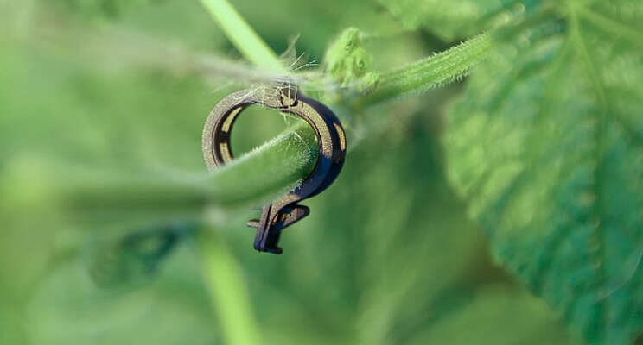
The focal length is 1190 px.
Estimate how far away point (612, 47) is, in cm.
22.1
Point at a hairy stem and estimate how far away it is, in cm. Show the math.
Pixel: (431, 70)
Edge pixels: (355, 104), (492, 44)
Size in pixels = sqrt((492 - 355)^2 + (104 - 44)^2) = 150 px
Actual size: about 2.6 cm
Depth = focal length * actual size / size in pixels = 1190 * 2.6 / 150 = 20.6 cm
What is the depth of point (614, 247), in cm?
22.4
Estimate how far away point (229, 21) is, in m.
0.21
